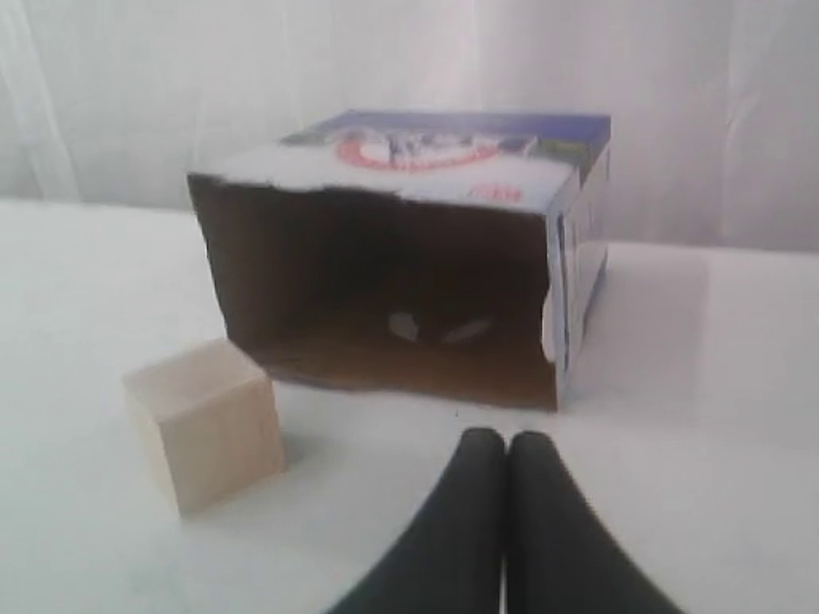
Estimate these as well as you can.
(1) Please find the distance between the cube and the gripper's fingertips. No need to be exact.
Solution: 33 centimeters
